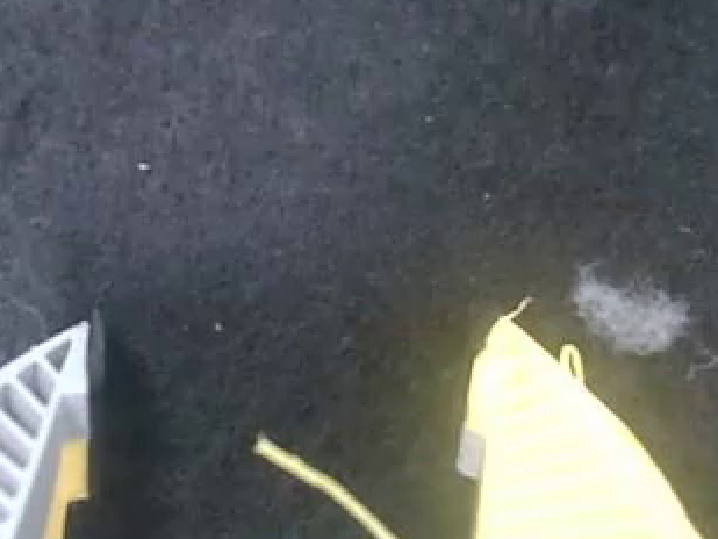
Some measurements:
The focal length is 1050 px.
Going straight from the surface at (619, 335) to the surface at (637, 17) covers 37 mm.
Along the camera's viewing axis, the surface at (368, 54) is 120 mm out.
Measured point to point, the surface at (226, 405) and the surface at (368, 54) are 43 mm apart.
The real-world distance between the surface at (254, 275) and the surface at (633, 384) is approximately 47 mm.
